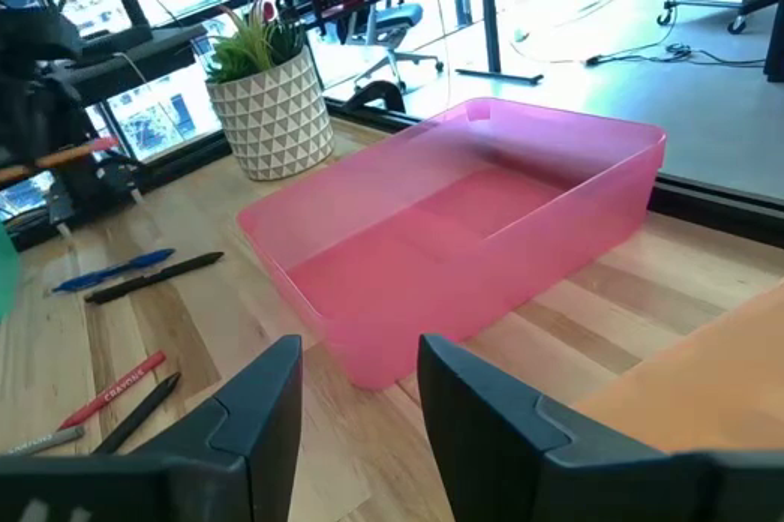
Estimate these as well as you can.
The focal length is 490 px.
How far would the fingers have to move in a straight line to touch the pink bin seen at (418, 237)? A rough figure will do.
About 13 inches.
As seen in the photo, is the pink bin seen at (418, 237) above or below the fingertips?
Above.
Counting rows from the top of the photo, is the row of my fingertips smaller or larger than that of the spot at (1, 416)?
Smaller.
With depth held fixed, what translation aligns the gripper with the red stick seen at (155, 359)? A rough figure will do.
Left 6 inches, down 6 inches.
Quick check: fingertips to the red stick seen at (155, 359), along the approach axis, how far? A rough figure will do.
About 9 inches.
